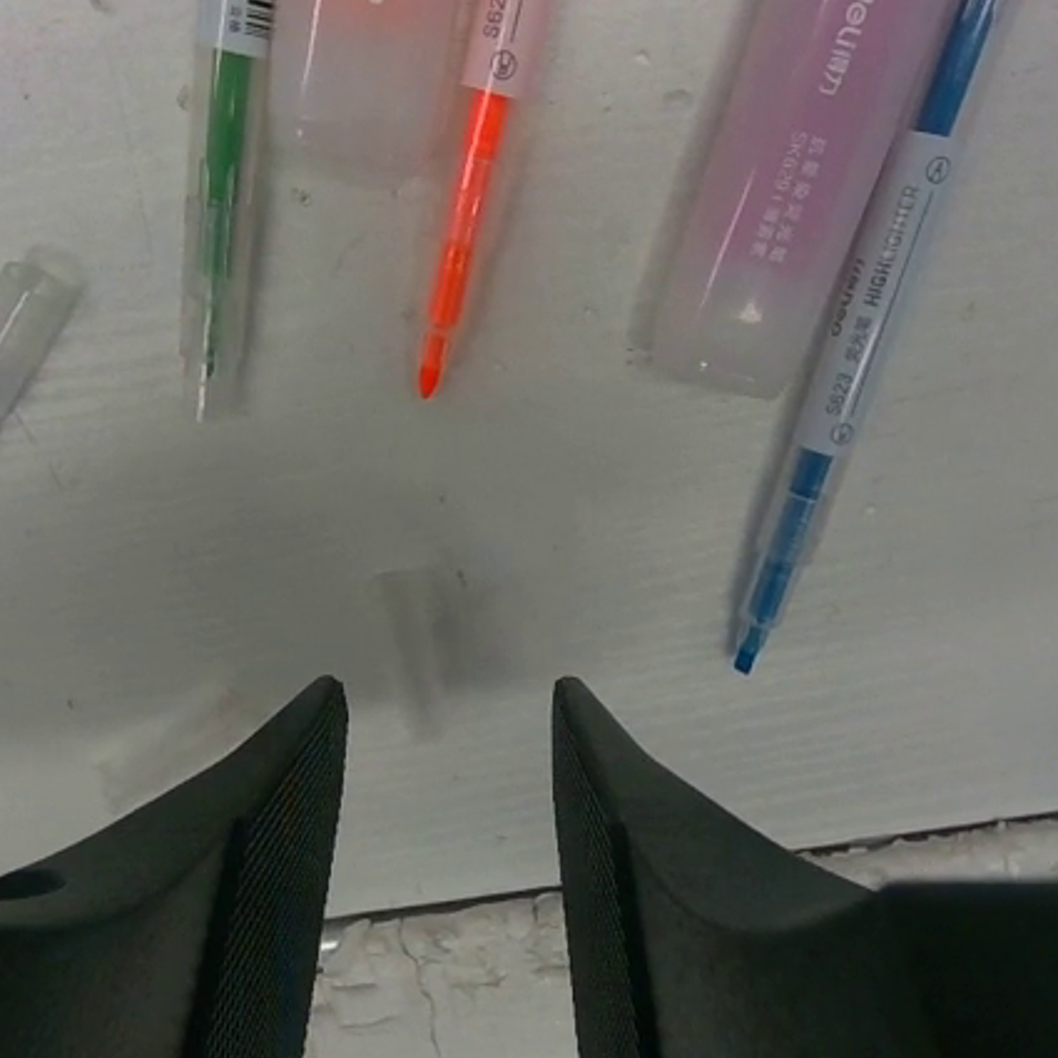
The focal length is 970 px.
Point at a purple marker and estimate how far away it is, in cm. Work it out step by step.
Position in the image: (835, 65)
Edge pixels: (715, 140), (867, 201)
Span in the image = sqrt((867 - 715)^2 + (201 - 140)^2) = 164 px
True span: about 2.4 cm
Depth = focal length * true span / span in the image = 970 * 2.4 / 164 = 14.2 cm
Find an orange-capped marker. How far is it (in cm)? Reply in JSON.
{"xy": [491, 85], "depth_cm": 13.4}
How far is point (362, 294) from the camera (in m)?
0.152
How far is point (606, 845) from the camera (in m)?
0.088
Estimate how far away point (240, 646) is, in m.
0.179
